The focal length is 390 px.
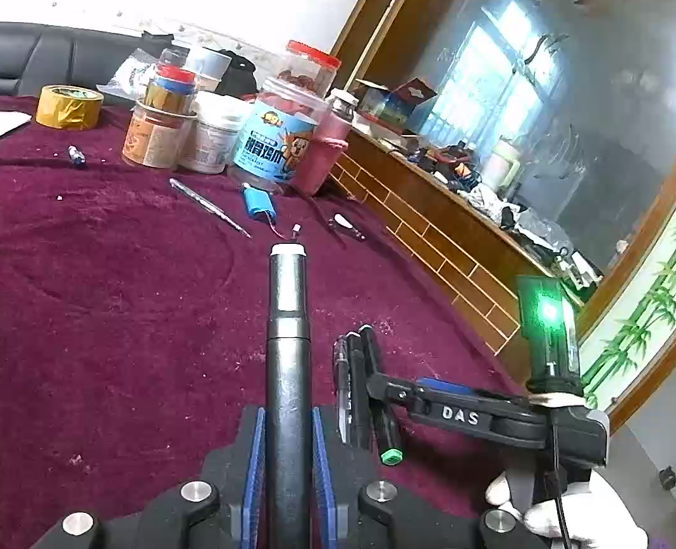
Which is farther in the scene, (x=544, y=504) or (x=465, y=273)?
(x=465, y=273)

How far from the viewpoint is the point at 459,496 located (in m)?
0.257

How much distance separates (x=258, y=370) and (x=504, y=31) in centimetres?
165.7

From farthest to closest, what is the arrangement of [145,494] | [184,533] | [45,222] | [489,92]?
1. [489,92]
2. [45,222]
3. [145,494]
4. [184,533]

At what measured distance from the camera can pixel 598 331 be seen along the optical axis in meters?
0.944

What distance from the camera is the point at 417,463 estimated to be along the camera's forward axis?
26.8 cm

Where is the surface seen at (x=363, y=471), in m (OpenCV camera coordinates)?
(0.007, 0.047, 0.086)

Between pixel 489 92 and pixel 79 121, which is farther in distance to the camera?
pixel 489 92

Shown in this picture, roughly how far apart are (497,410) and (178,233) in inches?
12.73

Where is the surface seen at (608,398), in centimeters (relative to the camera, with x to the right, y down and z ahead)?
(82.3, 33.4, 91.6)

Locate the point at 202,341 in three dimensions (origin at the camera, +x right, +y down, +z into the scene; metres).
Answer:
(-0.096, 0.047, 0.263)

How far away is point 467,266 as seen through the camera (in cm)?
111.6

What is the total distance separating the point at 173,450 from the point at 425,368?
278mm

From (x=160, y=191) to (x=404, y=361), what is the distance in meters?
0.336

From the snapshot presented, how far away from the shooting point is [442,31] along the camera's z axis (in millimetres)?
1477

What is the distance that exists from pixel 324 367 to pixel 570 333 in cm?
18.9

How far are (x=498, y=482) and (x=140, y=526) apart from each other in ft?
0.824

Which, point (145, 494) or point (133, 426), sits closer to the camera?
point (145, 494)

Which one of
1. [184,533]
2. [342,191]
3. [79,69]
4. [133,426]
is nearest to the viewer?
[184,533]

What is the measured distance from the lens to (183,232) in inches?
14.55

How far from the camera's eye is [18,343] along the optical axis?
172 millimetres

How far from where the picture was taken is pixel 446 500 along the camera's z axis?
0.813ft

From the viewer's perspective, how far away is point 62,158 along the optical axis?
1.240 feet
